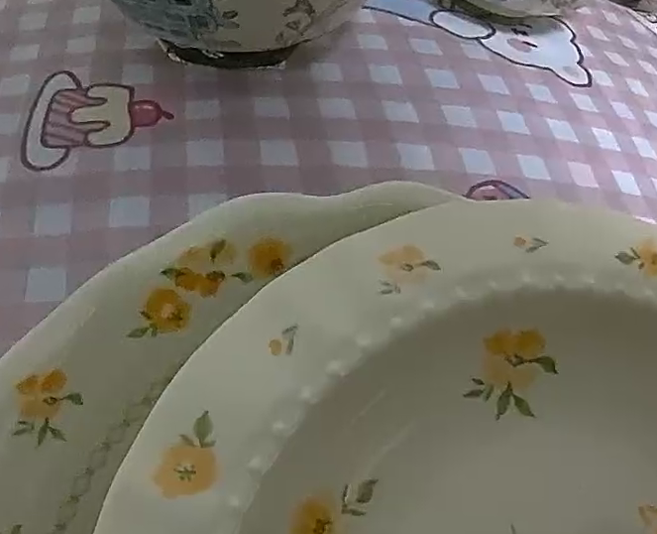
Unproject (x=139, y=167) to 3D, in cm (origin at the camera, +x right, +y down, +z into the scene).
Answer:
(-6.0, -3.4, 19.1)

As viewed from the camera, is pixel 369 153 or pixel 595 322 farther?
pixel 369 153

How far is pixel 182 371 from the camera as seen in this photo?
11.4 cm

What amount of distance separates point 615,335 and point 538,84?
163mm

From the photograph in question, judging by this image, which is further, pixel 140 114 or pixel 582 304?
pixel 140 114

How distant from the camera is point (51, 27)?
0.23 meters

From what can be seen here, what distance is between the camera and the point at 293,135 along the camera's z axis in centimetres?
20.9

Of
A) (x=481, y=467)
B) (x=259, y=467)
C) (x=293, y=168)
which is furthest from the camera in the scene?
(x=293, y=168)

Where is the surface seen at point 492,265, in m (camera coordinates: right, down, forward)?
(0.037, -0.001, 0.133)

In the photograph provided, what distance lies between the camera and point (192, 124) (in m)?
0.21

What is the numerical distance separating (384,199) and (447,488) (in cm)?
7.0

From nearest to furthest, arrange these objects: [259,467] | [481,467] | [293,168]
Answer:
1. [259,467]
2. [481,467]
3. [293,168]

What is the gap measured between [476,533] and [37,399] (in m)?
0.10

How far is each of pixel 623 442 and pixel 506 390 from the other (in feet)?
0.11

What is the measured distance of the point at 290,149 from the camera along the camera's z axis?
0.20 meters

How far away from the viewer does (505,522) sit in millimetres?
124

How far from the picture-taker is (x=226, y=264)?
0.457 feet

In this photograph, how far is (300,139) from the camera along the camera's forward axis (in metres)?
0.21

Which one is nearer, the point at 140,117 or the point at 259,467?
the point at 259,467

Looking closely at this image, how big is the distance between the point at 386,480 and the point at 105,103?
0.537 feet

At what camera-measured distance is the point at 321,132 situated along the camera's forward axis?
8.37 inches

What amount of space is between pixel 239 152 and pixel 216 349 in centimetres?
10.0

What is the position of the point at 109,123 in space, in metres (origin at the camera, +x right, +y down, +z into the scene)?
(-0.074, -0.053, 0.202)
